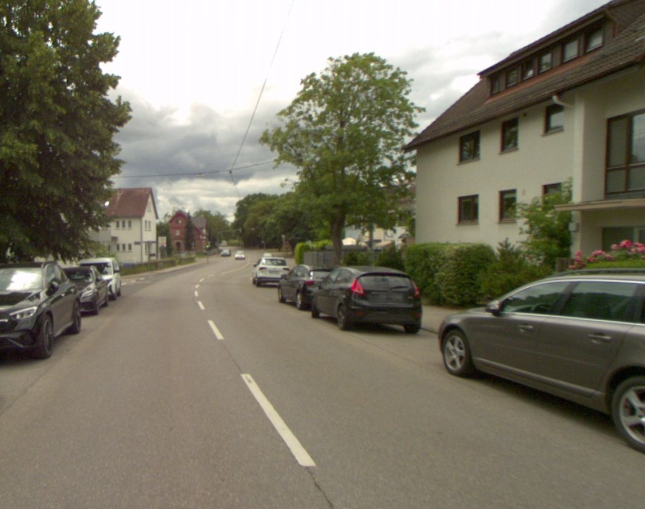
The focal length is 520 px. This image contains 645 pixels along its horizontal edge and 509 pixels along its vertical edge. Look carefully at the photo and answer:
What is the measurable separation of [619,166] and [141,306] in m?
15.1

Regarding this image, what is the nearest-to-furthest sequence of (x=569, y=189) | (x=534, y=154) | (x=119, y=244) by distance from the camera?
(x=569, y=189) < (x=534, y=154) < (x=119, y=244)

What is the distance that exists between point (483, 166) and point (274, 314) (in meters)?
12.8

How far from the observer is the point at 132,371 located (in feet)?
23.8

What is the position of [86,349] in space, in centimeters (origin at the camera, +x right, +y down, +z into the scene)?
(-444, 181, 896)

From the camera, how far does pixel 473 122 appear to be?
24788 millimetres

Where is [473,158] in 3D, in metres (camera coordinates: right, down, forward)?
(6.20, -4.34, 27.15)

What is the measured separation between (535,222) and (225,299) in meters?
10.5

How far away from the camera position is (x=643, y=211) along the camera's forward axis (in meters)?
16.3

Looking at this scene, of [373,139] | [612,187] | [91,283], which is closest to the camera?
[91,283]

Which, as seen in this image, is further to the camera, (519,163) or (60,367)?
(519,163)

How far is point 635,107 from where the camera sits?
17.7 m

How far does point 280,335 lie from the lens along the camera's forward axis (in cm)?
1166

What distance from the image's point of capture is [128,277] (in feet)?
128

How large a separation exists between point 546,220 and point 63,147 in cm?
1582

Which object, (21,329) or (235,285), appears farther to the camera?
(235,285)

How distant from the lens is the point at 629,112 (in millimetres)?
17750

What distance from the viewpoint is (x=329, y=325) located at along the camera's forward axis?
14577 mm

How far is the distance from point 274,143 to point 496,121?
11.6 m

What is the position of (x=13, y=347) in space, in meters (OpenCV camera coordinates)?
(-4.54, 1.40, 6.72)

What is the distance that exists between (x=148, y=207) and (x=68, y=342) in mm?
62255

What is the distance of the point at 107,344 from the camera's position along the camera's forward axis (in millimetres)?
9489

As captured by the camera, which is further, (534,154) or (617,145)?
(534,154)
